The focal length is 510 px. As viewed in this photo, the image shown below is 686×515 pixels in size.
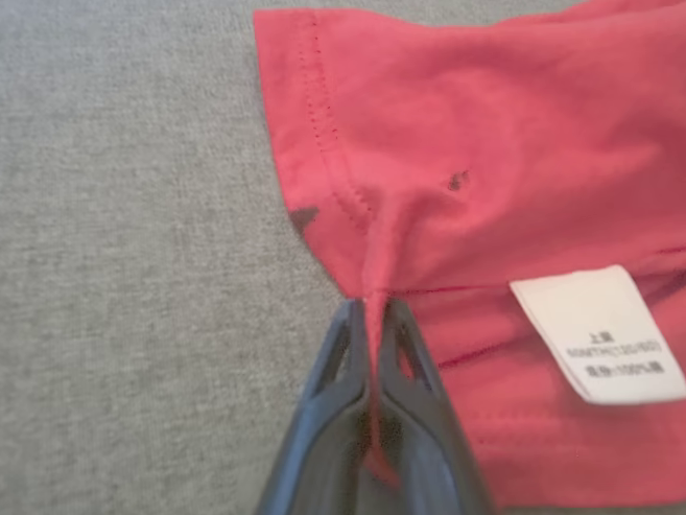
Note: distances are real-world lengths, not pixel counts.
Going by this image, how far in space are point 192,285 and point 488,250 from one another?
6.3cm

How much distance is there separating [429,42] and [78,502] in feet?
0.402

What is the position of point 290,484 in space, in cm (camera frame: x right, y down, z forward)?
(-0.6, 2.8, 6.3)

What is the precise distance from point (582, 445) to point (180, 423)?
0.077 meters

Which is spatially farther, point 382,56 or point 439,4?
point 439,4

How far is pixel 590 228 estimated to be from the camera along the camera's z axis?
4.60 inches

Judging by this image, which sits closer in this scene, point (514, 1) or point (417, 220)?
point (417, 220)

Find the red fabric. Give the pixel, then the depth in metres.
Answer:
[601, 144], 0.117 metres

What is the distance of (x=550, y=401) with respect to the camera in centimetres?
10.1

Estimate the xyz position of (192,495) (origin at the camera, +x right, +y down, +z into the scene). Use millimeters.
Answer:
(-25, 40, 86)

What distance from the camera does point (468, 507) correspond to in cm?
6.1

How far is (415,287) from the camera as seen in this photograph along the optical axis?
10.8cm

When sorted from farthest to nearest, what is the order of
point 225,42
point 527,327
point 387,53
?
point 225,42, point 387,53, point 527,327

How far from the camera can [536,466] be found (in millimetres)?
95

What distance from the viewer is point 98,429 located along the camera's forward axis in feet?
0.292

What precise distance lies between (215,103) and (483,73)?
7.0cm

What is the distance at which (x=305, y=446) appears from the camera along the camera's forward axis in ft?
0.225

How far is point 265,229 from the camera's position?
0.117 meters
